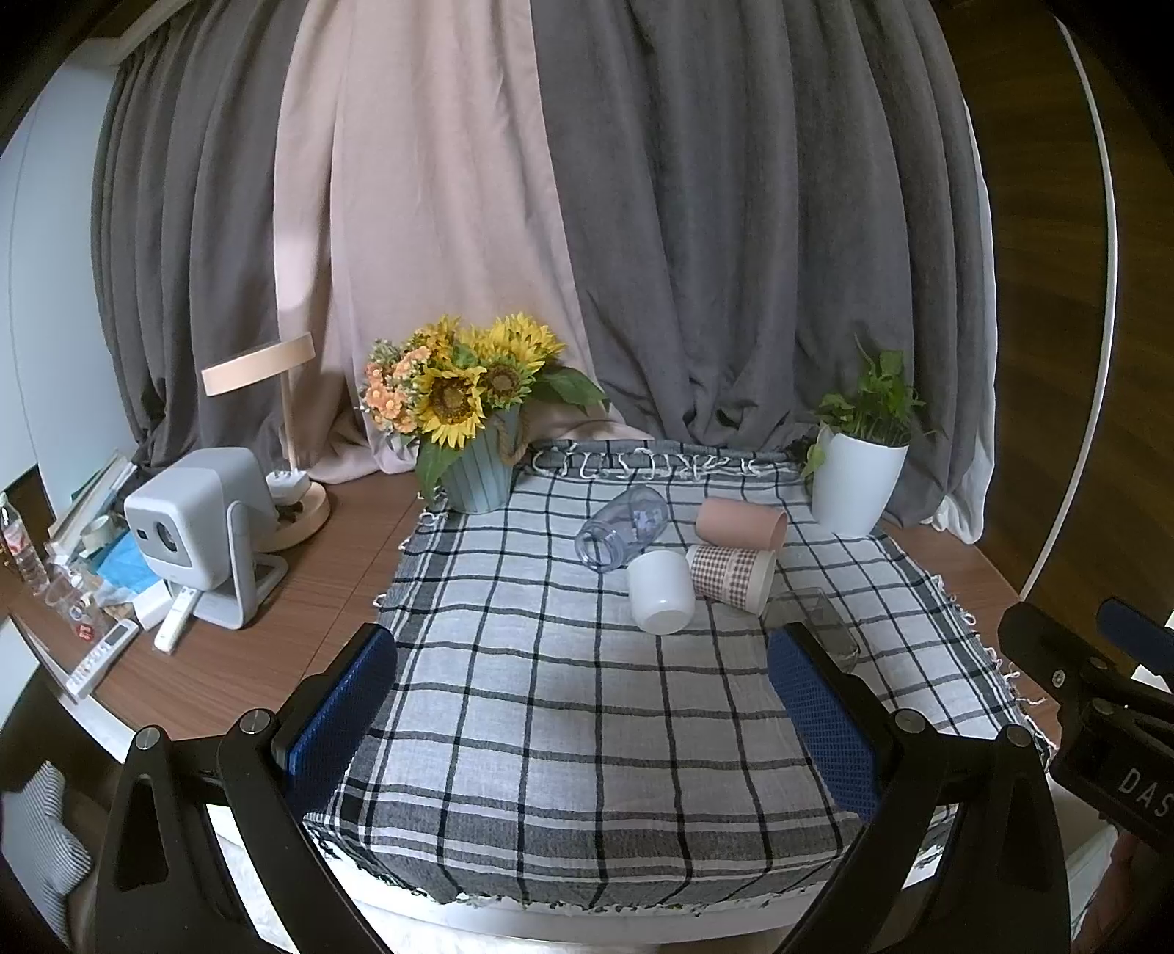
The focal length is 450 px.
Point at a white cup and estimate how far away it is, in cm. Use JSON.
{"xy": [662, 597], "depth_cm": 41.2}
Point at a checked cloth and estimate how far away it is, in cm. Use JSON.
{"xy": [548, 753], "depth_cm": 31.9}
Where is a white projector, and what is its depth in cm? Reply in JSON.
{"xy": [197, 518], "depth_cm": 34.1}
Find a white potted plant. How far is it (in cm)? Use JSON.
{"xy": [858, 452], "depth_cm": 50.5}
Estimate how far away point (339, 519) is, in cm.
63.0
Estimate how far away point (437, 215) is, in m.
0.54
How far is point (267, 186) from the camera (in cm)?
49.4
